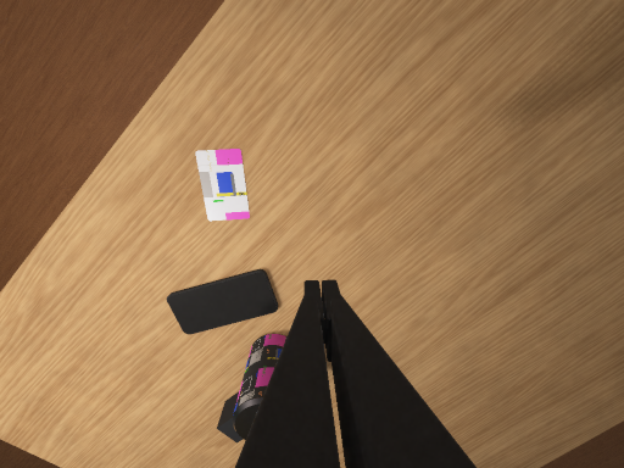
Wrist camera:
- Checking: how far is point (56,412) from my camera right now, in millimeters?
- Approximately 398 mm.
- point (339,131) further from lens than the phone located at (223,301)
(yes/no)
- no
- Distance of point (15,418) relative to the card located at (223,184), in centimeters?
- It comes to 53.8 cm.
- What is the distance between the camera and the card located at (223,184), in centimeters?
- It's about 29.9 cm away.
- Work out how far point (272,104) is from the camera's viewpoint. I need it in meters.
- Its depth is about 0.275 m.
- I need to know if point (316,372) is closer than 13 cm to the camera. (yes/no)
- yes
